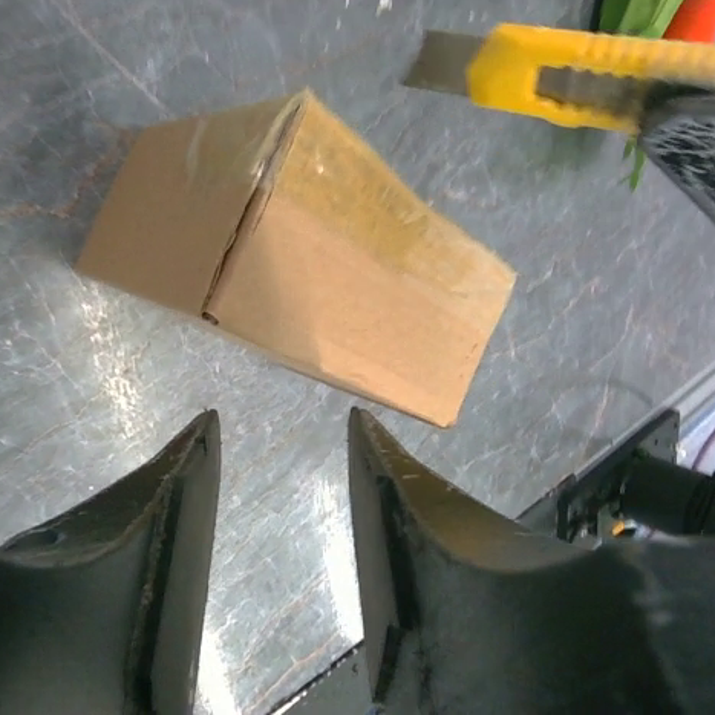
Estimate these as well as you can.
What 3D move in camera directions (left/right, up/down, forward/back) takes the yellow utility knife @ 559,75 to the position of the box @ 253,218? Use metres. left: 0.076 metres, then down: 0.036 metres, then back: 0.002 metres
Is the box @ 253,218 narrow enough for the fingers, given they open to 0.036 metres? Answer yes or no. no
